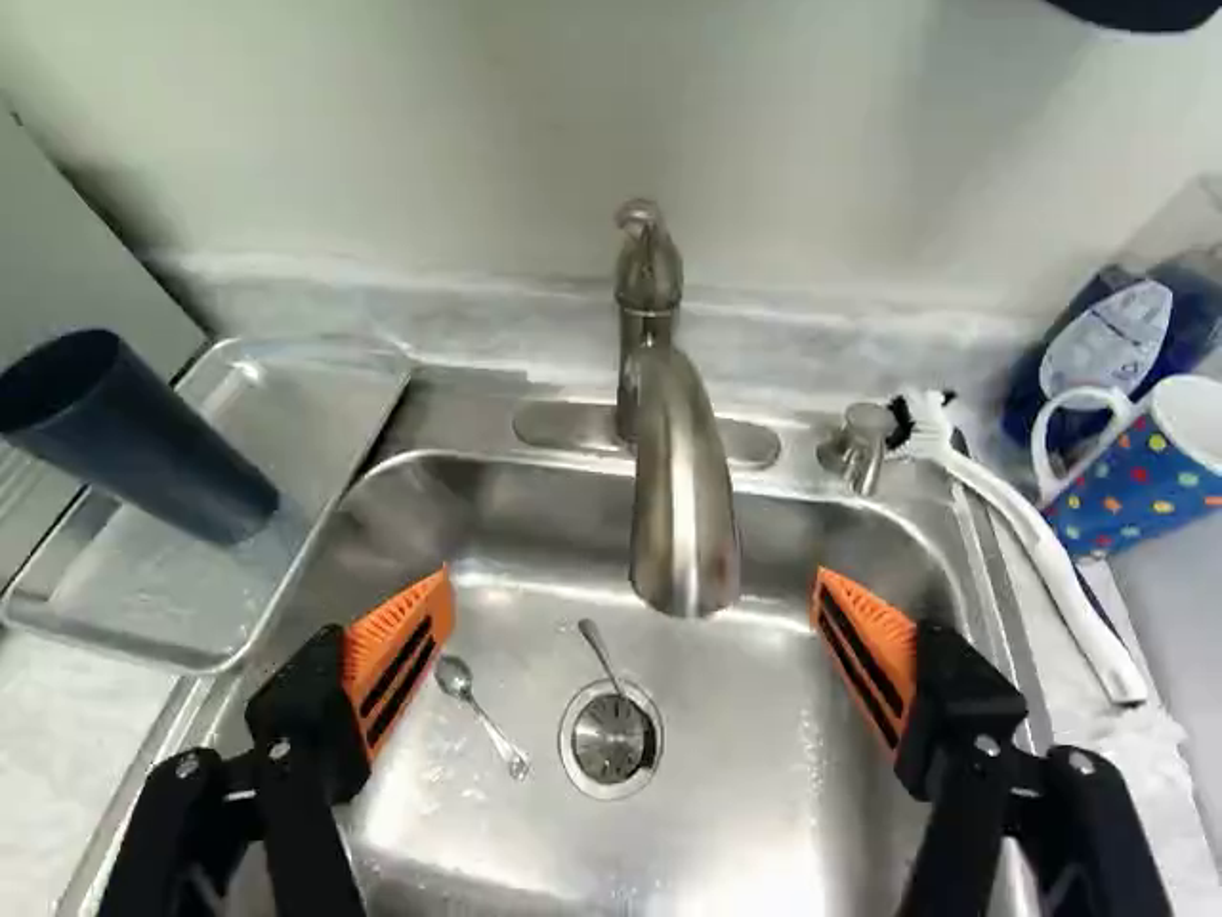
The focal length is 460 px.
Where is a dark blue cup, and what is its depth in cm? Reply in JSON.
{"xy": [146, 436], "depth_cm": 29.7}
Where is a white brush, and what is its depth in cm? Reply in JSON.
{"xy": [1032, 543], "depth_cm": 37.0}
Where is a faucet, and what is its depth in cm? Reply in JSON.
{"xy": [682, 488], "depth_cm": 18.8}
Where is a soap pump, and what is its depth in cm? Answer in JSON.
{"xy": [865, 444], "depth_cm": 38.4}
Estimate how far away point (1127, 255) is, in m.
0.347
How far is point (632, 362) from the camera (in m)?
0.342
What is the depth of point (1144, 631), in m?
0.354
